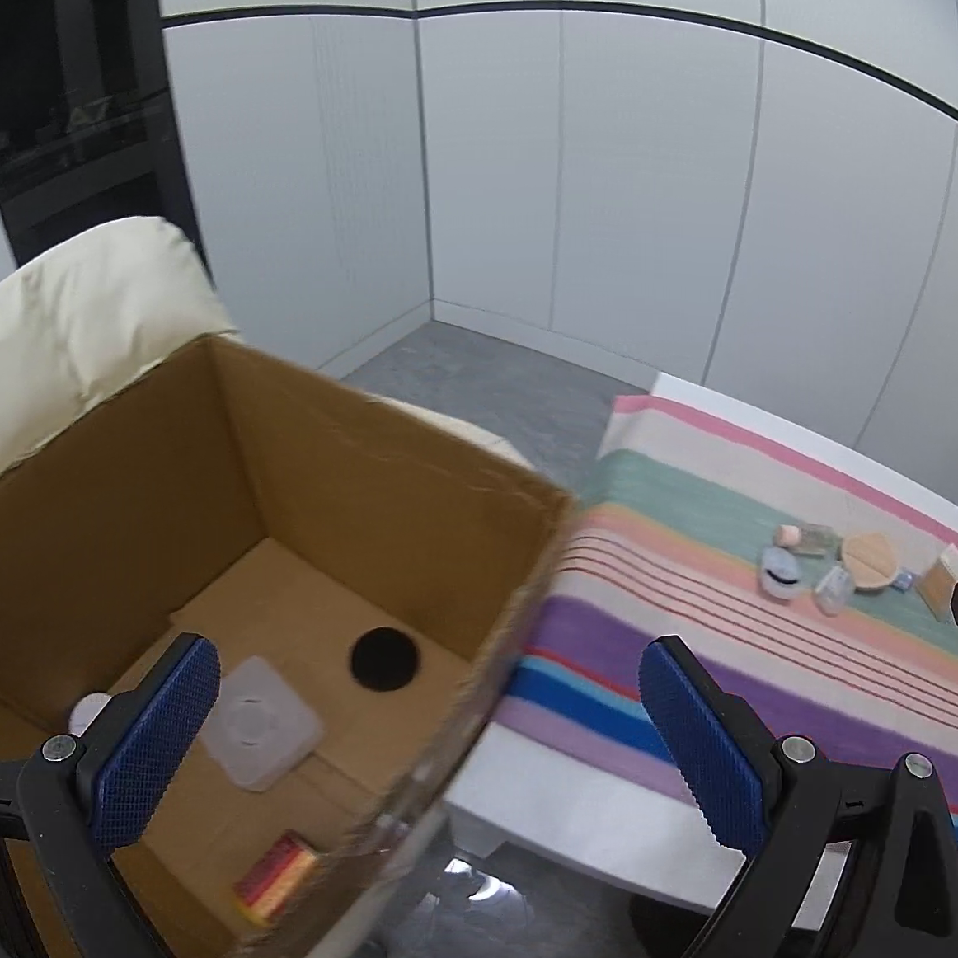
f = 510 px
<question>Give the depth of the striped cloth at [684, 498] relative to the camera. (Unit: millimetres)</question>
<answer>approximately 429 mm</answer>
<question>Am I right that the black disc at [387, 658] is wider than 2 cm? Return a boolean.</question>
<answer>true</answer>
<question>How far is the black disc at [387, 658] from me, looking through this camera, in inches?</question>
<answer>approximately 14.8 in</answer>
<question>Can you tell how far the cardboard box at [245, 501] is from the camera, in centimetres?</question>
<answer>approximately 42.0 cm</answer>
